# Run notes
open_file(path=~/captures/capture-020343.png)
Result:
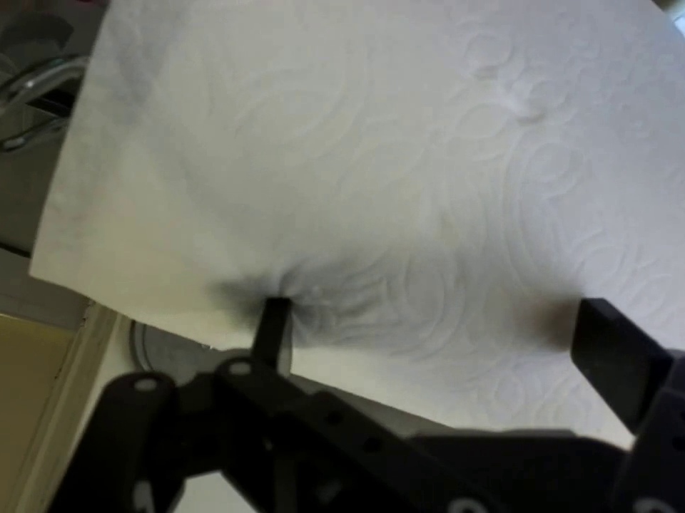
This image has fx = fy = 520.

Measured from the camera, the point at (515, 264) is 15.2 cm away.
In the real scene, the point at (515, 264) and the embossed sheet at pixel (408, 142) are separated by 4.8 cm, point to point.
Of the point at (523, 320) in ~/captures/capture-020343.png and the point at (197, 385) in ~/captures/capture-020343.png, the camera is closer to the point at (197, 385) in ~/captures/capture-020343.png.
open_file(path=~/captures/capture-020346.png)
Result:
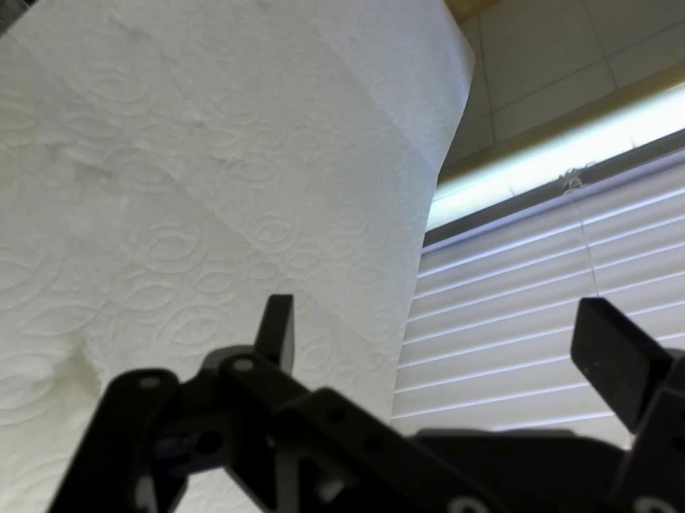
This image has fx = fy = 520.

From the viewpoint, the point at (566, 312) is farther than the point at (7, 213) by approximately 19.4 cm.
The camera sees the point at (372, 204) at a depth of 37.7 cm.
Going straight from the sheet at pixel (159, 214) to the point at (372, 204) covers 17.4 cm.
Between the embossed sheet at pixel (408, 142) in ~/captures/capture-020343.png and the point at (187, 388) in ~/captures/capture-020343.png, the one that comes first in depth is the point at (187, 388) in ~/captures/capture-020343.png.
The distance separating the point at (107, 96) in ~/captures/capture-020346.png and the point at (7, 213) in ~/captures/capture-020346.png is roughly 7.5 cm.
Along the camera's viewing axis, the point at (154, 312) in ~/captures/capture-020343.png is 15.1 cm out.
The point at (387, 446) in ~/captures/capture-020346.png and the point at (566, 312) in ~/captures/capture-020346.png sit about 33.0 cm from each other.
